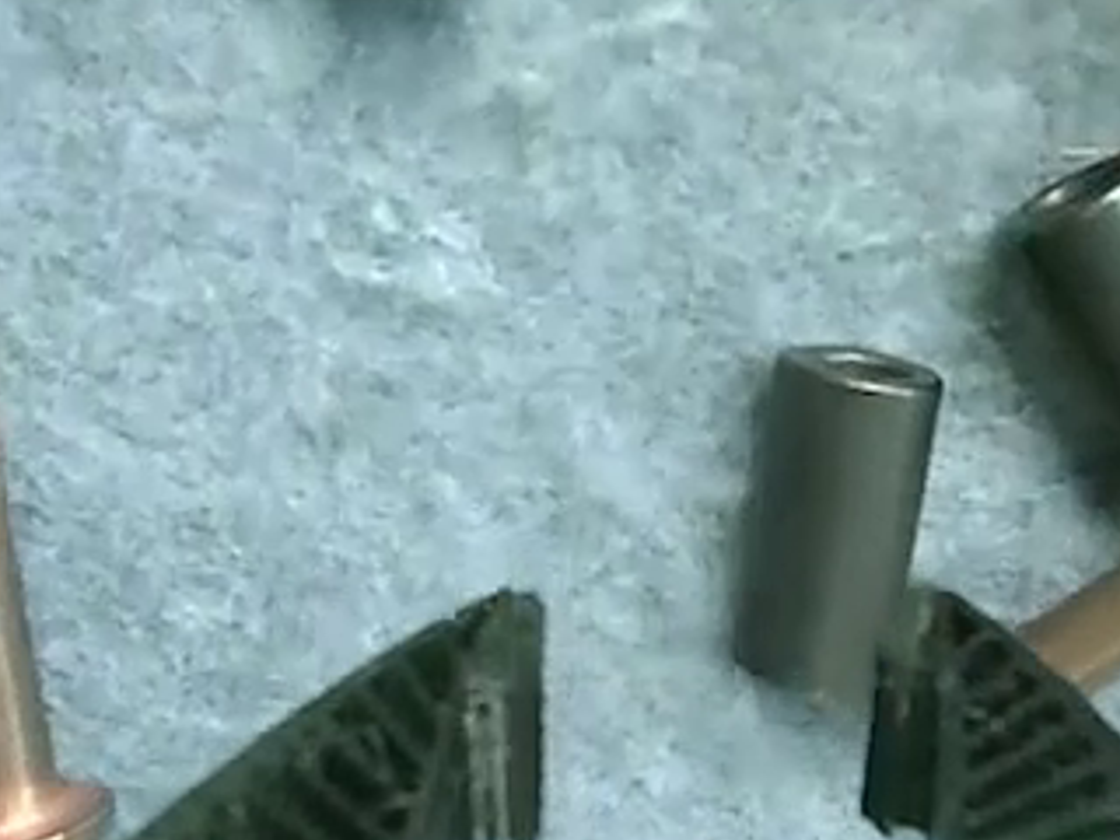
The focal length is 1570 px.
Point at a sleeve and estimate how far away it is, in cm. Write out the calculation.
Pixel: (834, 516)
Opposite edges: (744, 508), (916, 538)
Apparent span = sqrt((916 - 744)^2 + (538 - 508)^2) = 175 px
Physical span ≈ 1.8 cm
Distance = focal length * physical span / apparent span = 1570 * 1.8 / 175 = 16.1 cm
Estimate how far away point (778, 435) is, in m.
0.16
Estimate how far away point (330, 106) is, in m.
0.17
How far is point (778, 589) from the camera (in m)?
0.17
